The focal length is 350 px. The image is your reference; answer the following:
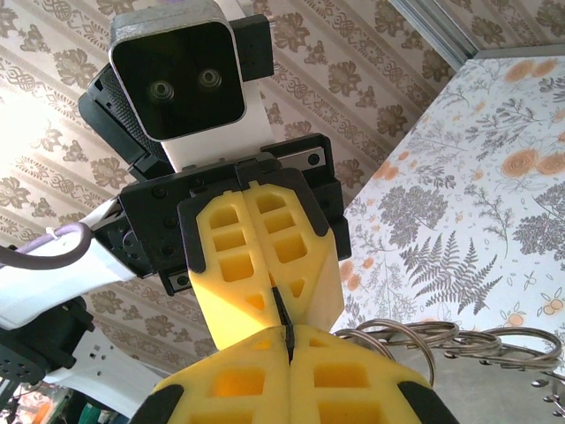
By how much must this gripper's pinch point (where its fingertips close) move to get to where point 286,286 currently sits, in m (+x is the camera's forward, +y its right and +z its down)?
(0.013, -0.001, -0.013)

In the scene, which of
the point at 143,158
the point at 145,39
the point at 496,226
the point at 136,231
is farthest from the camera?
the point at 496,226

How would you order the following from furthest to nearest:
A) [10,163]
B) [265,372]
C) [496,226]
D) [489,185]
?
[10,163] > [489,185] > [496,226] > [265,372]

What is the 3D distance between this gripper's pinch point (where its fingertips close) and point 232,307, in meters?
0.021

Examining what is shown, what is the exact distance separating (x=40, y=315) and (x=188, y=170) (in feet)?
1.168

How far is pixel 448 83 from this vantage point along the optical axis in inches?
28.11

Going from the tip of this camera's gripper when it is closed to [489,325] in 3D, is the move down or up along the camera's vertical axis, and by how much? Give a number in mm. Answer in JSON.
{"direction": "down", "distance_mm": 79}

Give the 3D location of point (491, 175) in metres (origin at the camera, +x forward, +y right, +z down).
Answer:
(0.446, 0.269, -0.047)

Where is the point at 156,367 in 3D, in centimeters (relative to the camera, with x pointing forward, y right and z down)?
(88.4, -33.2, 40.1)

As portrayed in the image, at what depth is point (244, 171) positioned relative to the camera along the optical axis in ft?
0.476

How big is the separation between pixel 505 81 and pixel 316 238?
0.557 metres

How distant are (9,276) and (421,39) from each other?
0.749 meters

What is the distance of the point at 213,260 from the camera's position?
115 millimetres

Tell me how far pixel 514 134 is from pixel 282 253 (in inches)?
18.29

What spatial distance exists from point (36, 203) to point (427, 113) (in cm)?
79.3

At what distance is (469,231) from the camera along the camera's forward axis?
427mm

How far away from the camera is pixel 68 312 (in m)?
0.410

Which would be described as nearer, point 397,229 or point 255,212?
point 255,212

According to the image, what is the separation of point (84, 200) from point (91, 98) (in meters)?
0.581

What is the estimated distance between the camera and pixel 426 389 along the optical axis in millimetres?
60

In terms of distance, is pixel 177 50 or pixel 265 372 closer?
pixel 265 372

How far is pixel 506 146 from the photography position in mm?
451

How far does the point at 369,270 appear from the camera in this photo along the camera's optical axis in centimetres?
54.9

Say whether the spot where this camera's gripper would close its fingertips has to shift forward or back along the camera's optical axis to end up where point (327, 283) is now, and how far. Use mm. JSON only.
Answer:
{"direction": "forward", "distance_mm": 19}

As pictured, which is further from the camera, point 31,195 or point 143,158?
point 31,195

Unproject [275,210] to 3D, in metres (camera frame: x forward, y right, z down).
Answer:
(0.128, -0.003, 0.000)

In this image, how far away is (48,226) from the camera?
2.330 feet
